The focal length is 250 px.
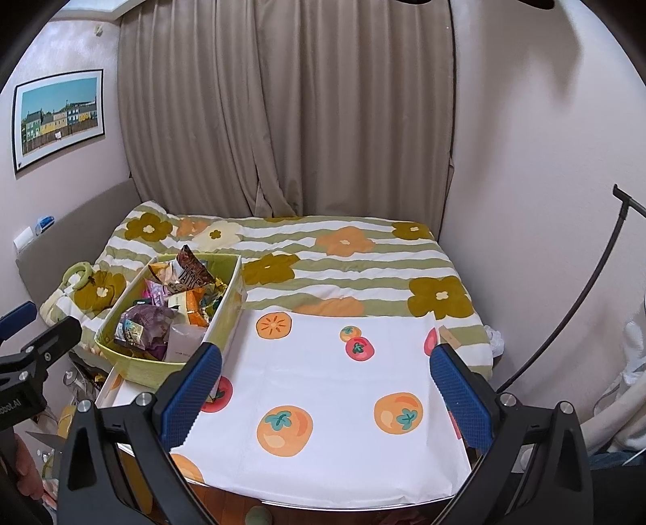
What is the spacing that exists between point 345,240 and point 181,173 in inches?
46.37

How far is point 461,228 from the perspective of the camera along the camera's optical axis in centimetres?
115.8

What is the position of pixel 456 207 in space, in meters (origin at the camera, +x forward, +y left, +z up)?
(1.197, -0.734, 0.374)

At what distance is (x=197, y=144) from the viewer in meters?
1.257

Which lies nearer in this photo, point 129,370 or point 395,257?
point 129,370

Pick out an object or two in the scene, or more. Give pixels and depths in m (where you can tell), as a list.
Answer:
- box [137,370]: 0.313 m
- black cable [568,316]
- cloth [343,387]: 0.404 m

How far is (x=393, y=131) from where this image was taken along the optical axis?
1210mm

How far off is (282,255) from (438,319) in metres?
0.699

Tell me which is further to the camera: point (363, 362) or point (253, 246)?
point (253, 246)

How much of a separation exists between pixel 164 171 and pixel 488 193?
187.5 centimetres

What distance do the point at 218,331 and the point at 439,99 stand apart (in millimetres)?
1488

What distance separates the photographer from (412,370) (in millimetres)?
425

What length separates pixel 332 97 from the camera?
108.9 centimetres

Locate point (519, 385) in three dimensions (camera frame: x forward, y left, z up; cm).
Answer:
(60.6, -68.9, -38.7)

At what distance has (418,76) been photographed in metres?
0.958

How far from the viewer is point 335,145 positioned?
49.34 inches

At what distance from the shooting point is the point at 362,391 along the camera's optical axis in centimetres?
39.7

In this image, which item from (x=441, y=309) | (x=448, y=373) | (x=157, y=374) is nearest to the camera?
(x=448, y=373)
